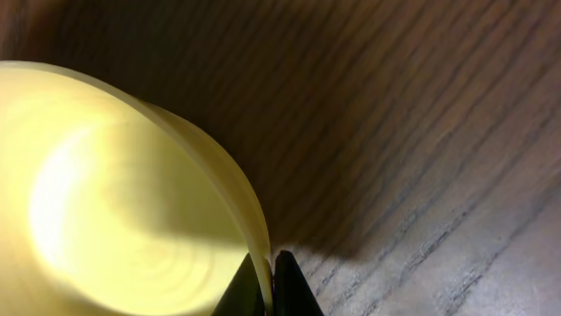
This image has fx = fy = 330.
How far off is the surface at (144, 219) from the surface at (291, 154) in centimeters? Round it.
6 centimeters

In the actual world, the surface at (57, 15) is how far from the surface at (9, 190) in centimeters? Round it.
7 centimeters

Can you tell if the surface at (144, 219) is closer to the camera than the surface at (543, 64)? Reply YES or NO.
NO

need distance the surface at (543, 64) to the surface at (219, 123)
(in centimeters) Round it.
10 centimeters

what is distance of the surface at (9, 190) to the camera
(in centimeters) Round it.
12 centimeters

What depth would a depth sensor at the camera report for the surface at (57, 15) in centimeters? Round it.
12 centimeters

How far away from the viewer does the surface at (291, 154) sit in centimeters? Round it.
11 centimeters

